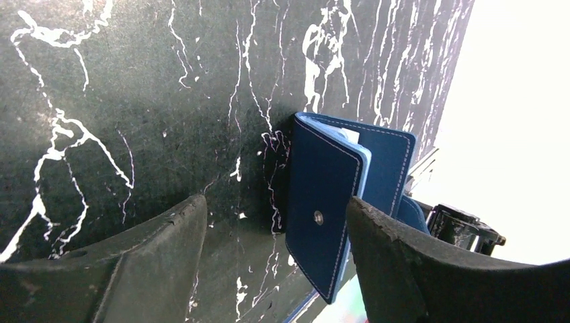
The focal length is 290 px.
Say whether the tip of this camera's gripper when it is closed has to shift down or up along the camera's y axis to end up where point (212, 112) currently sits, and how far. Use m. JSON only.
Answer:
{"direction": "up", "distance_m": 0.044}

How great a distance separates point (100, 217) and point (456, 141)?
28.63 inches

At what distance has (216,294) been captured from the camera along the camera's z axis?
0.196 meters

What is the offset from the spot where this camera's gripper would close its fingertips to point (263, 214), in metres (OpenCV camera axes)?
(-0.009, 0.018, 0.060)

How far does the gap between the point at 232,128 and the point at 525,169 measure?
0.683 metres

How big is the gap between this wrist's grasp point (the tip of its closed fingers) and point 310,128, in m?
0.053

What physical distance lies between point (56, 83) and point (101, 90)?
0.044 feet

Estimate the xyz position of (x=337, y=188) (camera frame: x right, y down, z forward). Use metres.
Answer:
(0.032, 0.014, 0.161)

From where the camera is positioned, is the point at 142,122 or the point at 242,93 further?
the point at 242,93

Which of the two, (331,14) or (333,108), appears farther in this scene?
(333,108)

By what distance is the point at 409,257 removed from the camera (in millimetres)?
77

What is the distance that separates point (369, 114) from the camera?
307 millimetres

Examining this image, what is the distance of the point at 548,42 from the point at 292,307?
24.97 inches

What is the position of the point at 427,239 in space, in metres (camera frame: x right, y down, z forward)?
(0.046, 0.023, 0.089)

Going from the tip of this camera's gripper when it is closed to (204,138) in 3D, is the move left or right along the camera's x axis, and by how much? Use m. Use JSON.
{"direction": "left", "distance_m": 0.036}

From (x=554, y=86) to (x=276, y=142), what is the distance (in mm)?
619

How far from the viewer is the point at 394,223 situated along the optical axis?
10.2 cm

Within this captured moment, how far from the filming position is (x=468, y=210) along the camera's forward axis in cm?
68.6

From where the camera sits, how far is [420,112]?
471mm

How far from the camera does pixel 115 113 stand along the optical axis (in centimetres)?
11.1

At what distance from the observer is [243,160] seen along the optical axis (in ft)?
0.576

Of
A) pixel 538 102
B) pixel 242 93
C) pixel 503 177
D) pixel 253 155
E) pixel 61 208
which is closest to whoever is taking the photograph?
pixel 61 208

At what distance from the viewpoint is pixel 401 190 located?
0.185 m

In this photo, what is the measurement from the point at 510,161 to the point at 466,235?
0.325m

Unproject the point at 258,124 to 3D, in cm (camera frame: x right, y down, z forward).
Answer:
(-1.3, -2.4, 17.6)

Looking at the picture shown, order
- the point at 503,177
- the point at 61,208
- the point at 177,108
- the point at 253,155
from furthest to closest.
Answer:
the point at 503,177 → the point at 253,155 → the point at 177,108 → the point at 61,208

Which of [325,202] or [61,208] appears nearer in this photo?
[61,208]
